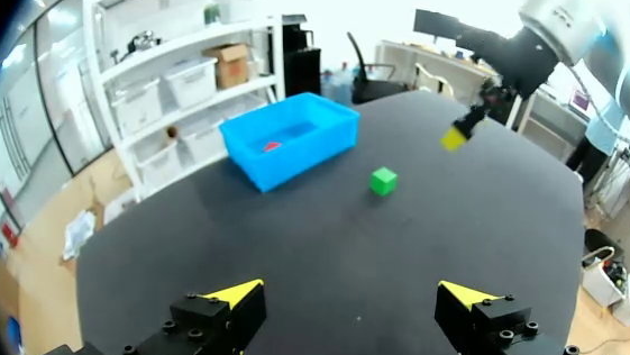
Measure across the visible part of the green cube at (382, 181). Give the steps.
Physical span ≈ 4.6 cm
Endpoints: (372, 192), (392, 172)
Apparent span = √((392 − 372)² + (192 − 172)²) = 28 px
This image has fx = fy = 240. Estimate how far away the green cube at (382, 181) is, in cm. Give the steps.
Distance from the camera = focal length × physical span ÷ apparent span = 240 × 4.6 ÷ 28 = 39.4 cm
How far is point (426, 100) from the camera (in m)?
0.741
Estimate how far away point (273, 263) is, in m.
0.281
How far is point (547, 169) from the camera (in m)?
0.512
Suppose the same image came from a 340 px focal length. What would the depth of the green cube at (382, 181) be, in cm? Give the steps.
Distance from the camera = focal length × physical span ÷ apparent span = 340 × 4.6 ÷ 28 = 55.9 cm
